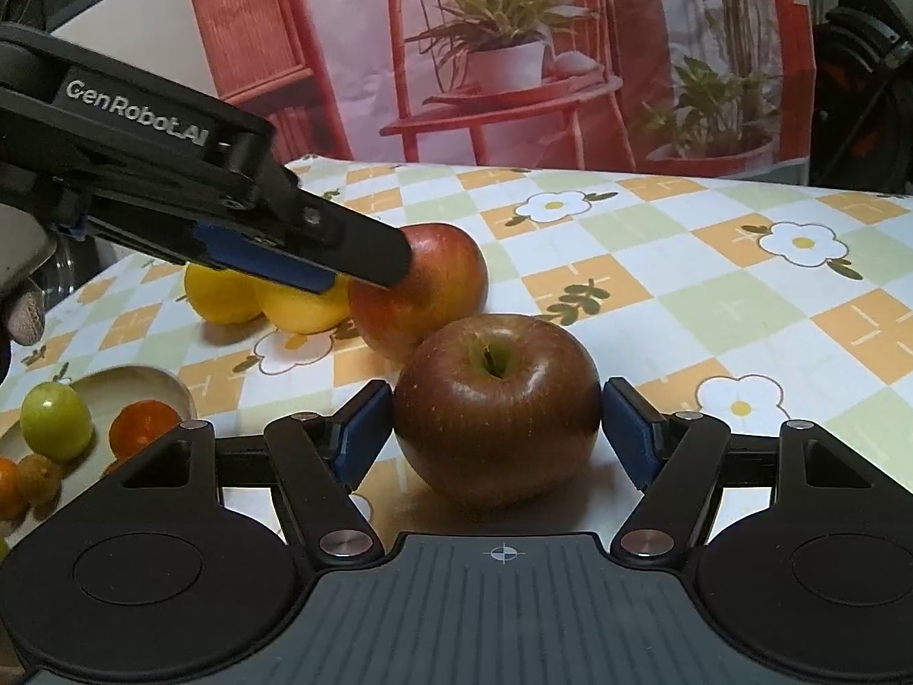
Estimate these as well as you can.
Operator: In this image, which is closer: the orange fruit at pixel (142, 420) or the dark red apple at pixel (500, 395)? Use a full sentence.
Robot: Of the orange fruit at pixel (142, 420) and the dark red apple at pixel (500, 395), the lower depth value goes to the dark red apple.
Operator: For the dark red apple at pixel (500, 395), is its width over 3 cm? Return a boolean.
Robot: true
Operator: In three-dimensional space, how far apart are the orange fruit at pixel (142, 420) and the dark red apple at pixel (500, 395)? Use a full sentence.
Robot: The direct distance between the orange fruit at pixel (142, 420) and the dark red apple at pixel (500, 395) works out to 170 mm.
